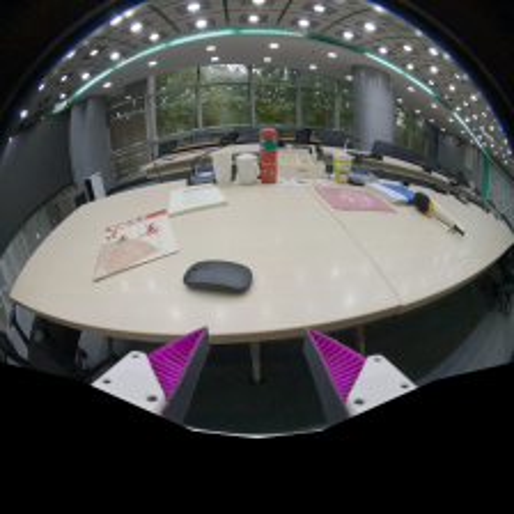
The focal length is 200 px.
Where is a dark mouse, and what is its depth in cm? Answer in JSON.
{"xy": [219, 276], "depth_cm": 30.0}
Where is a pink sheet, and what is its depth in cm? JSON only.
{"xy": [356, 198], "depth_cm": 63.6}
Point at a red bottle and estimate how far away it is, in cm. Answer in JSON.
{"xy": [269, 157], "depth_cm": 69.9}
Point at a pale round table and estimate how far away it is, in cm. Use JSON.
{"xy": [299, 253], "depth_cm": 37.7}
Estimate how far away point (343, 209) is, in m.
0.547
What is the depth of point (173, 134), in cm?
418.7
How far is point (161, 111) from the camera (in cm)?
369.5
